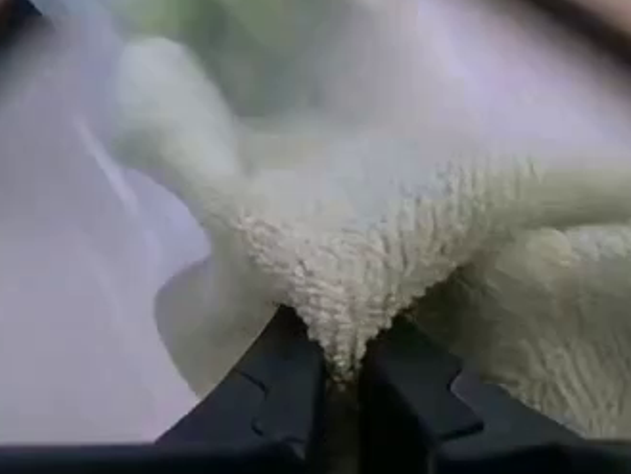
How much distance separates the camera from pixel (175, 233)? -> 35.9 centimeters
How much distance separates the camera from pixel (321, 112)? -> 35.0 centimeters
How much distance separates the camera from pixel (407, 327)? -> 9.1 centimeters
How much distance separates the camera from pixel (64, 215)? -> 39.6 centimeters
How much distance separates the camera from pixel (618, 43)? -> 29.7 centimeters
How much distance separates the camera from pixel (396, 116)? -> 33.2 centimeters
